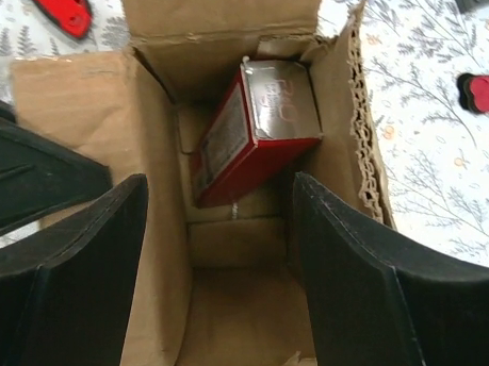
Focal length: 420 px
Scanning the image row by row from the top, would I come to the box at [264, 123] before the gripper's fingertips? Yes
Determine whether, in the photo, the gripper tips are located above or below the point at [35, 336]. Above
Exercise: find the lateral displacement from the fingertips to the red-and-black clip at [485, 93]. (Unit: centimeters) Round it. 26 cm right
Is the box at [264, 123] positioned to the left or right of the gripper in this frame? Right
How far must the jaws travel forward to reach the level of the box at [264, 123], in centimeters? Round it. 6 cm
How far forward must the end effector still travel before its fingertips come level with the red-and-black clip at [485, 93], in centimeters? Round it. 21 cm
